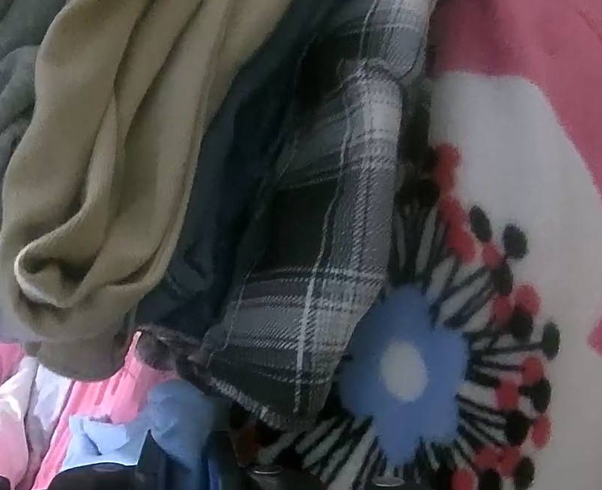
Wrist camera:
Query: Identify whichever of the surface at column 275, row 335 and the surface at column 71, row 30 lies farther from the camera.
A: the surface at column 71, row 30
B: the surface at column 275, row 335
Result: B
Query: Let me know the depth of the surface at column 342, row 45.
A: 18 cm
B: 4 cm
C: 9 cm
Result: A
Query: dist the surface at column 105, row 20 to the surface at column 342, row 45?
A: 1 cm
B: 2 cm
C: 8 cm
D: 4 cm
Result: C
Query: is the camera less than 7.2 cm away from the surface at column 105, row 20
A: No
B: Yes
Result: A
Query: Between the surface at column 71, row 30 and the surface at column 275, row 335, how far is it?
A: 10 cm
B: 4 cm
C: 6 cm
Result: A
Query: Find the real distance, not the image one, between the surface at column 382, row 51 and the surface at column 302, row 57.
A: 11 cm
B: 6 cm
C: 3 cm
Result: C
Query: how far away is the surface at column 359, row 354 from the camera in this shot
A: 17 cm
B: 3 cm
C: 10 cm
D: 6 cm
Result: A
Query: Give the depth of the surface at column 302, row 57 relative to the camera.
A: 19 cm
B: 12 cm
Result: A
